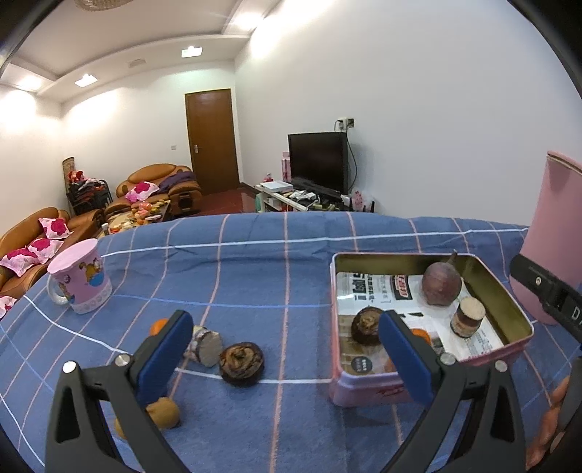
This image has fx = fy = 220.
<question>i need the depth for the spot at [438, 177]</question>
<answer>0.92 metres</answer>
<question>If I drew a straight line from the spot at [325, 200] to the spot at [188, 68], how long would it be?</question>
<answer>3.94 metres</answer>
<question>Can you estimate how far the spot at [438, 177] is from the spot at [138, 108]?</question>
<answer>4.47 metres</answer>
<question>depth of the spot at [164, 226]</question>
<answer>0.33 metres</answer>
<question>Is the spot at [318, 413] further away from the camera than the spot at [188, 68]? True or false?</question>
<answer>False</answer>
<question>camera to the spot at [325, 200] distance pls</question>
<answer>1.54 metres</answer>
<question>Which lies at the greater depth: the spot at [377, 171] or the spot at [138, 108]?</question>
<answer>The spot at [138, 108]</answer>
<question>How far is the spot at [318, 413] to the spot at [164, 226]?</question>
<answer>0.34 metres</answer>
